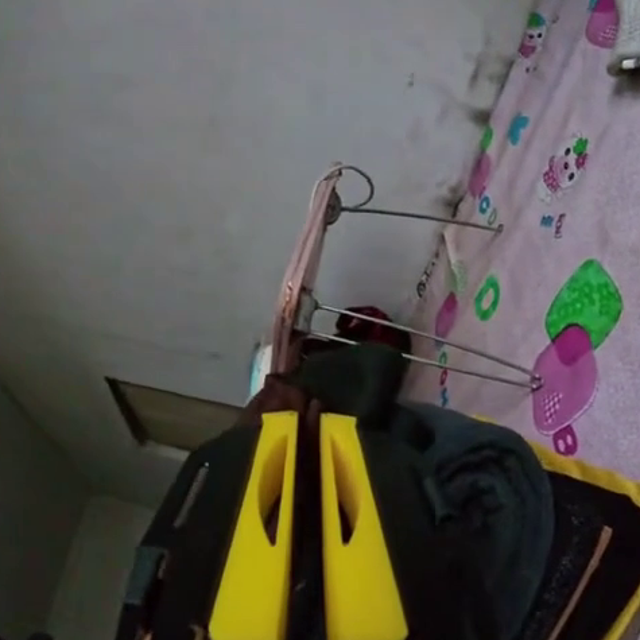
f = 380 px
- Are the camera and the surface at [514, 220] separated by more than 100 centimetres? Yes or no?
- no
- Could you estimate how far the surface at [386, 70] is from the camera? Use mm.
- It's 773 millimetres away.
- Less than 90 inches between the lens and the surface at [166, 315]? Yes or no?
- yes
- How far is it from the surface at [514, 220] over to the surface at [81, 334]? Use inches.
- approx 68.3 inches
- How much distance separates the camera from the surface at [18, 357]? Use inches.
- 70.8 inches, roughly.
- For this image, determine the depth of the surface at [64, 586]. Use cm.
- Maybe 266.5 centimetres.
